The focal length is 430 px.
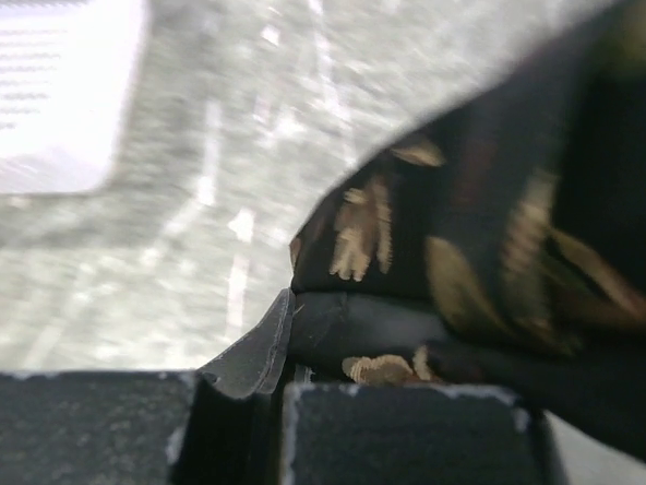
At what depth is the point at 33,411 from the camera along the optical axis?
1.26 inches

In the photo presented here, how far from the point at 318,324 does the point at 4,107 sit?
0.391 metres

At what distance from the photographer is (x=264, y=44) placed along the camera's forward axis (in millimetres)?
387

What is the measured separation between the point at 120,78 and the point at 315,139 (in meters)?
0.182

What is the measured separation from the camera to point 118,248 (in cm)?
30.4

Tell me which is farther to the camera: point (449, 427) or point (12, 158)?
point (12, 158)

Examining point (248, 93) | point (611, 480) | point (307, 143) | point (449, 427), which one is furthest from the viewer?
point (248, 93)

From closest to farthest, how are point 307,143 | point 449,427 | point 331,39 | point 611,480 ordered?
point 449,427 < point 611,480 < point 307,143 < point 331,39

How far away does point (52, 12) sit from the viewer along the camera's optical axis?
400mm

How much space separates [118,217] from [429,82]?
273 mm

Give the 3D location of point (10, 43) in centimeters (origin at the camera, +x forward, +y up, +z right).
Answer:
(39.1, 18.4, -28.8)

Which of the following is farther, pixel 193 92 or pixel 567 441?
pixel 193 92

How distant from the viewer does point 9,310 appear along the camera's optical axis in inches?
11.27

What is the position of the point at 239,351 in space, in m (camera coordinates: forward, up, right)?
(0.092, -0.024, -0.018)

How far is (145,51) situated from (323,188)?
0.723ft

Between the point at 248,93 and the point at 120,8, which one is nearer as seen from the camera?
the point at 248,93

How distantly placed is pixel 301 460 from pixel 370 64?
0.385 metres

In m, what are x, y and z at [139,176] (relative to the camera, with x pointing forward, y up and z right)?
(0.330, 0.051, -0.143)

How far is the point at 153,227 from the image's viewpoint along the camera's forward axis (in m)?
0.311

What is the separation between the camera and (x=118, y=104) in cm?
35.4

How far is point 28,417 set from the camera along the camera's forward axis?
3.2 cm

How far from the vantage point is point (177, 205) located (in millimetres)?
318

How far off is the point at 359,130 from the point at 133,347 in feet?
0.753
